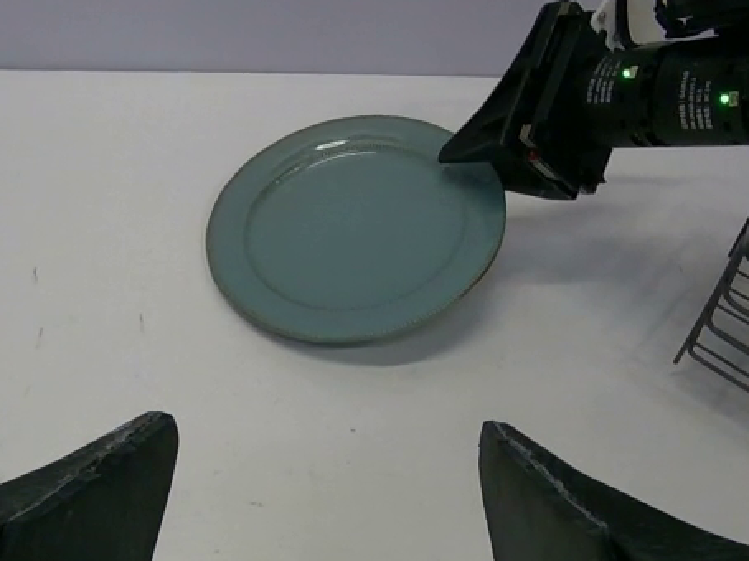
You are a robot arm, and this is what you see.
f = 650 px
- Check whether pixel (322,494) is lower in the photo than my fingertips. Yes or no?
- Yes.
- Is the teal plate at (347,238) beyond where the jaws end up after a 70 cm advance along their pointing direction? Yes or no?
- No.
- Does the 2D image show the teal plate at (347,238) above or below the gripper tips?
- Above.
